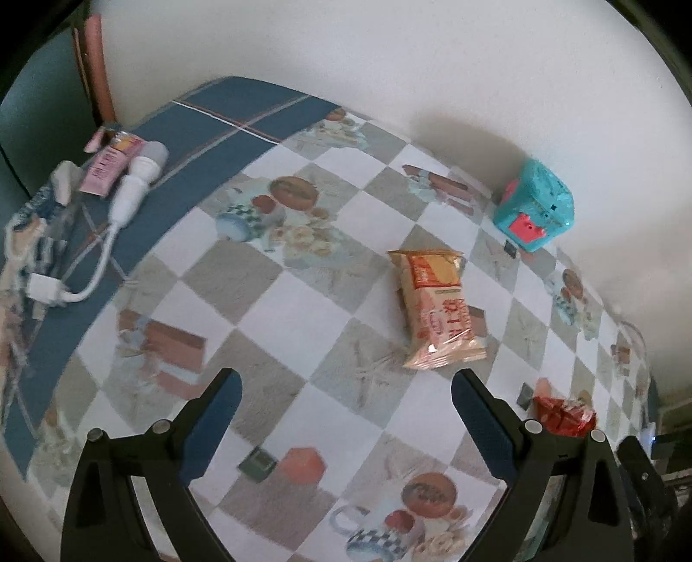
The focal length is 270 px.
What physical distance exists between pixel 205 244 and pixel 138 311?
0.084m

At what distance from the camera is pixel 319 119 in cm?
30.9

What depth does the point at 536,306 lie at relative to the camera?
0.826ft

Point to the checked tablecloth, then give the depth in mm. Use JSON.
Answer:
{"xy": [277, 302], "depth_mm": 200}

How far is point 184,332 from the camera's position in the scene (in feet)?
0.578

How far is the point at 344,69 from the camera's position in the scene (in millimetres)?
283

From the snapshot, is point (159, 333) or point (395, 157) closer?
point (159, 333)

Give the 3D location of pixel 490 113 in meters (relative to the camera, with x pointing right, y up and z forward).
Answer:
(0.184, 0.232, 0.237)

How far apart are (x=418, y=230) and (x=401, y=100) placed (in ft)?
0.684

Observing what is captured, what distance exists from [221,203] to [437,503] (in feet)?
1.081

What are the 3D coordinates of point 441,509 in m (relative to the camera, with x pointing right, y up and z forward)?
(0.079, -0.173, 0.155)

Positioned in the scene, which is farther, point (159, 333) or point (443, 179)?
point (443, 179)

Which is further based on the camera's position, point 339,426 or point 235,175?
point 235,175

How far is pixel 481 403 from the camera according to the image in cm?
7.9

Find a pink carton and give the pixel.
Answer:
(113, 164)

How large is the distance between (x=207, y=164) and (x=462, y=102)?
32.1 cm

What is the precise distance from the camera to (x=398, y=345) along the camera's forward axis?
20.5 cm

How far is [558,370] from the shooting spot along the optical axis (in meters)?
0.224

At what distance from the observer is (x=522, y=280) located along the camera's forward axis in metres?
0.263
